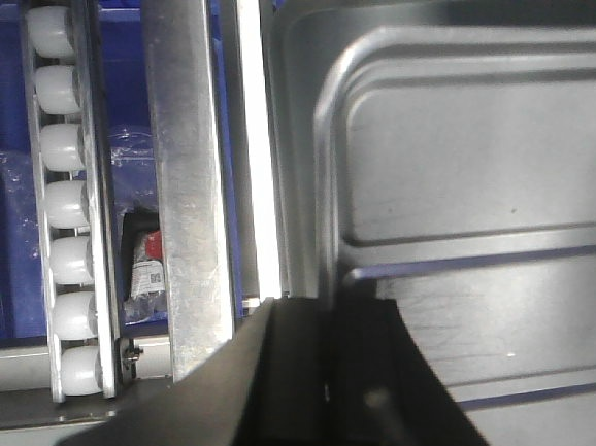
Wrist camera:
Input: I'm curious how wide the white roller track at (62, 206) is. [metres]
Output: Around 0.026 metres, I'd say.
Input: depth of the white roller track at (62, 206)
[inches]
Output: That's 12.9 inches.
